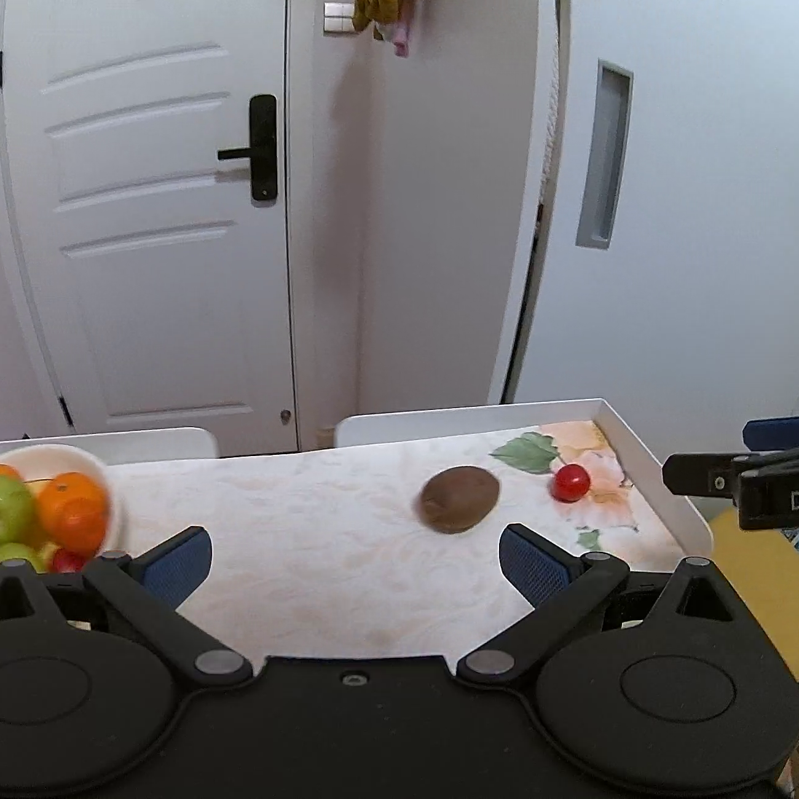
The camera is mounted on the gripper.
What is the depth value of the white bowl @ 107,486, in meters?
0.318
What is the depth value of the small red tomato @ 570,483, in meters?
0.356
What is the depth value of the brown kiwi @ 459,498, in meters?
0.326
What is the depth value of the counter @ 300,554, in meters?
0.321
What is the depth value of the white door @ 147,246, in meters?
1.053
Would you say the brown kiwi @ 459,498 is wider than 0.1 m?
No
